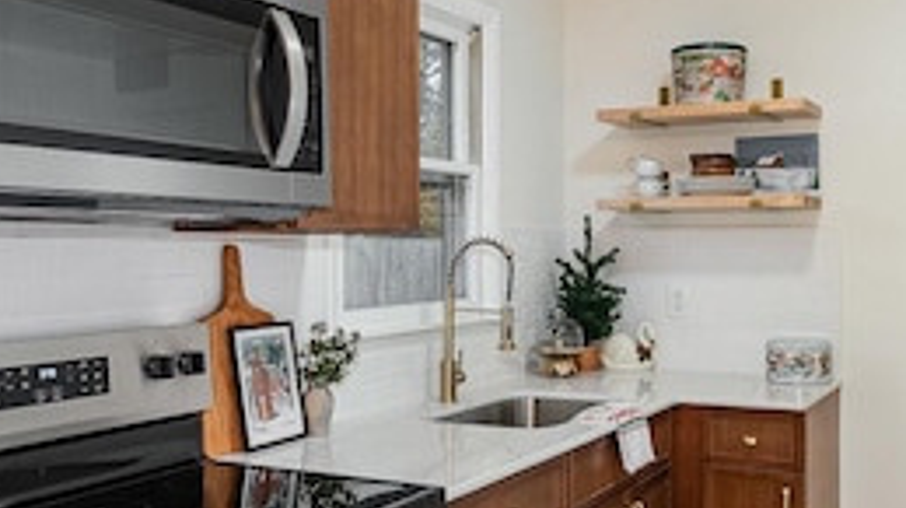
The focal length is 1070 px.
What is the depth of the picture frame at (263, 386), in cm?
240.6
